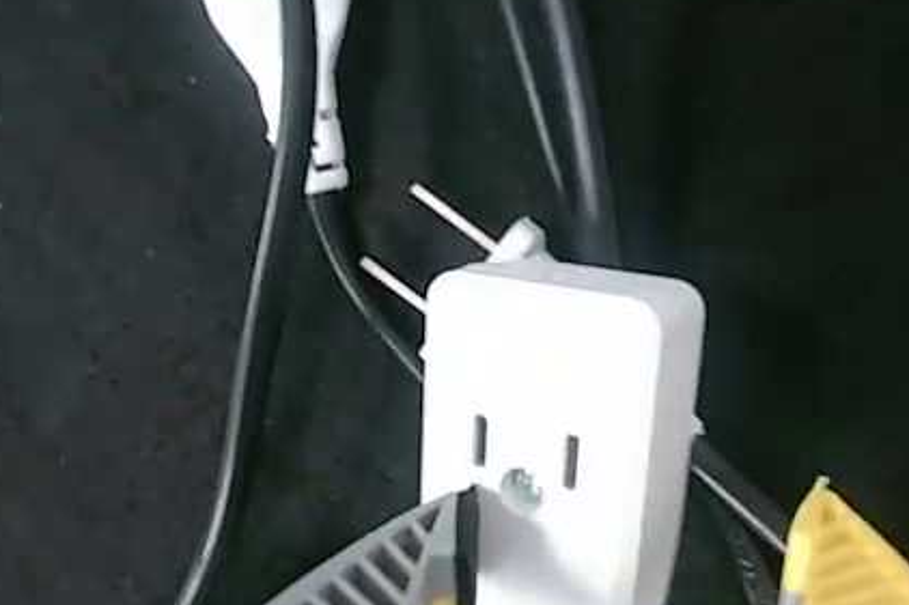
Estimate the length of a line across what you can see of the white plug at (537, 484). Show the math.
Physical span ≈ 3.1 cm
Edge pixels: (423, 475), (683, 496)
Span in the image = √((683 - 423)² + (496 - 475)²) = 261 px
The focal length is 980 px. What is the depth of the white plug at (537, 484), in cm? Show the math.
Distance from the camera = focal length · physical span / span in the image = 980 · 3.1 / 261 = 11.6 cm
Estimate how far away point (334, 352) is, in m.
0.144
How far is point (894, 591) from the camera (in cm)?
10.3
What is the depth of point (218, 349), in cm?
14.6
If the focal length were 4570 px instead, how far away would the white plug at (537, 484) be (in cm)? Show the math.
Distance from the camera = focal length · physical span / span in the image = 4570 · 3.1 / 261 = 54.3 cm
